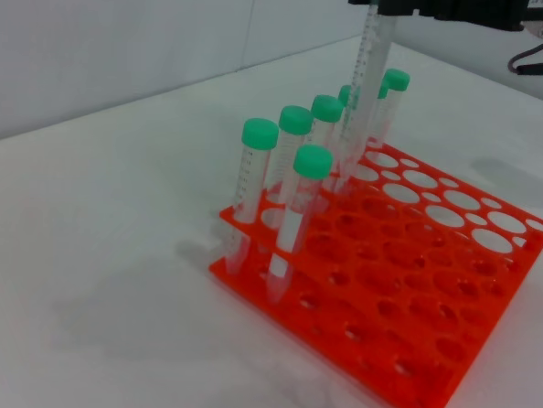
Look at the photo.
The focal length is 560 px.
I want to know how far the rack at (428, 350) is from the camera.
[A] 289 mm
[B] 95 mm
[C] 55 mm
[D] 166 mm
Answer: [A] 289 mm
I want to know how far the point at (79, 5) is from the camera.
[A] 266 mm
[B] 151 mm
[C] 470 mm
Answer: [C] 470 mm
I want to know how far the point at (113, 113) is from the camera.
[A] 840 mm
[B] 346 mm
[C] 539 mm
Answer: [C] 539 mm
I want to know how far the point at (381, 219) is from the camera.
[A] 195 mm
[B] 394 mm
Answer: [B] 394 mm
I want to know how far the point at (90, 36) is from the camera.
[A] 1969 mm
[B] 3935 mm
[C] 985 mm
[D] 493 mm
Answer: [D] 493 mm
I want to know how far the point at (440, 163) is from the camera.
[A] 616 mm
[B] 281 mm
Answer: [A] 616 mm
